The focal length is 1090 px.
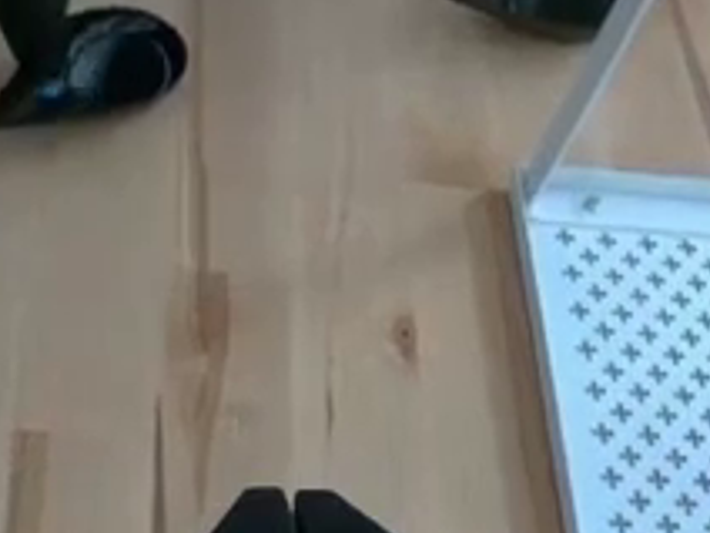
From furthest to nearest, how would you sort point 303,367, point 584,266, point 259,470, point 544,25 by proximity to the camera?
point 544,25 → point 584,266 → point 303,367 → point 259,470

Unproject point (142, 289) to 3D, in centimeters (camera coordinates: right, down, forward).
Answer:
(-7.2, 0.8, 36.2)

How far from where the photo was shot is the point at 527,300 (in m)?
0.39

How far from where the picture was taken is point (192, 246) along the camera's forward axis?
0.38 meters

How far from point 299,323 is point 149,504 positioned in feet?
0.28

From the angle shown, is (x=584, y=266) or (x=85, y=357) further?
(x=584, y=266)

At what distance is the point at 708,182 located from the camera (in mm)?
438

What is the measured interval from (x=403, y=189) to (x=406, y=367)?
77 mm

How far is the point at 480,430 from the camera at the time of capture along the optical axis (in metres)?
0.36

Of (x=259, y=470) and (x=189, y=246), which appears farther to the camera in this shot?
(x=189, y=246)

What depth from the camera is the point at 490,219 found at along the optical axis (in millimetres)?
416

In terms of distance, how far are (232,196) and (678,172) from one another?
0.589 ft

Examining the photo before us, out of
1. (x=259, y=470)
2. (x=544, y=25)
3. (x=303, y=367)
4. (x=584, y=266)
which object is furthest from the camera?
(x=544, y=25)

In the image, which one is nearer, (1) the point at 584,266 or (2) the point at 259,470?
(2) the point at 259,470

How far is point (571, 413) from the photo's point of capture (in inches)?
14.57

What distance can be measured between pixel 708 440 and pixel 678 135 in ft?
0.47

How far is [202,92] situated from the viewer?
0.42m

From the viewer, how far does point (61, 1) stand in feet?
1.23

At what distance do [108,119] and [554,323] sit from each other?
17.6 centimetres

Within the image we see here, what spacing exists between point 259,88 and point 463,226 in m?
0.10

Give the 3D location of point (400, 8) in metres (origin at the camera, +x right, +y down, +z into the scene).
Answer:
(0.017, -0.107, 0.473)

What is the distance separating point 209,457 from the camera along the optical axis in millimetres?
332

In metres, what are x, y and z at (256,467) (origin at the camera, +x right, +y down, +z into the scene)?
(-0.031, 0.062, 0.333)
